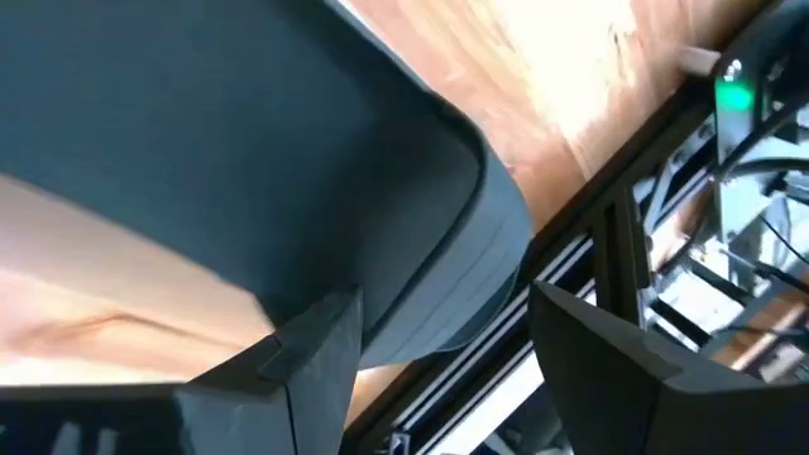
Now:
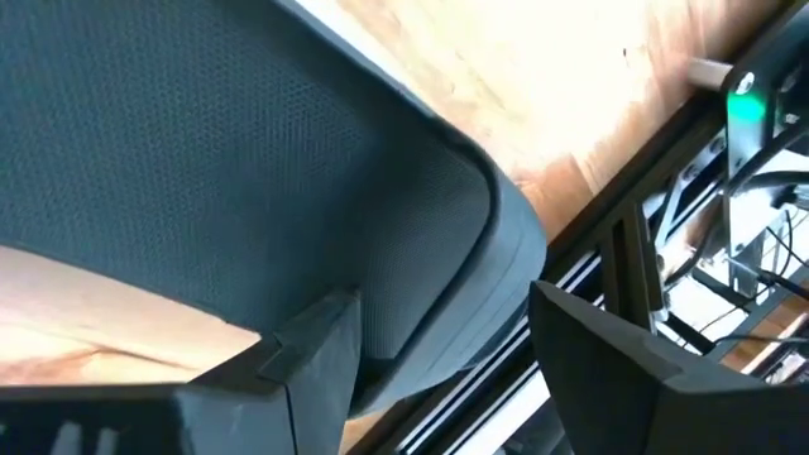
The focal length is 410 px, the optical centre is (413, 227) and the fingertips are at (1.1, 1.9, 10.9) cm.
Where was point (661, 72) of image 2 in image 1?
[652, 59]
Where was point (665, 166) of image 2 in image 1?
[655, 151]
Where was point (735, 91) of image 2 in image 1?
[722, 78]
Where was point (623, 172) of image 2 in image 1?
[615, 157]
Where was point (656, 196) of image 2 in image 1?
[646, 181]
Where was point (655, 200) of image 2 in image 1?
[645, 184]
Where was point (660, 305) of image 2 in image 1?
[647, 282]
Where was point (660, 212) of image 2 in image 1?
[650, 197]
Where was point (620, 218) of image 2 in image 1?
[611, 201]
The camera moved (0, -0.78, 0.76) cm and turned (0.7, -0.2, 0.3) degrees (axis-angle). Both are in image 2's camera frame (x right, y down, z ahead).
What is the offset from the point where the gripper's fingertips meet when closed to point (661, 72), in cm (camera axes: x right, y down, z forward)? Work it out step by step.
Same point in image 1: (652, 59)
Lens distortion: small
With the camera's turn undone = (652, 59) rotated by (-0.7, 0.2, -0.3) degrees = (652, 63)
Shift in x = 652 - 661 = -9 px, too small to triangulate
Depth ≈ 21.0 cm
Right of the camera ≈ 12.9 cm
Down from the camera ≈ -8.0 cm
Offset = (right, down, depth) - fingertips = (12.9, -8.0, 21.0) - (1.1, 1.9, 10.9) = (11.8, -9.9, 10.1) cm
Between the fingers? no
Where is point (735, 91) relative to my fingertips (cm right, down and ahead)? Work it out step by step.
Same point in image 1: (722, 78)
Lens distortion: small, but the parallax is too slight for a reliable depth
Depth ≈ 20.7 cm
Right of the camera ≈ 16.5 cm
Down from the camera ≈ -7.0 cm
Offset = (right, down, depth) - fingertips = (16.5, -7.0, 20.7) - (1.1, 1.9, 10.9) = (15.4, -8.9, 9.8) cm
Between the fingers? no
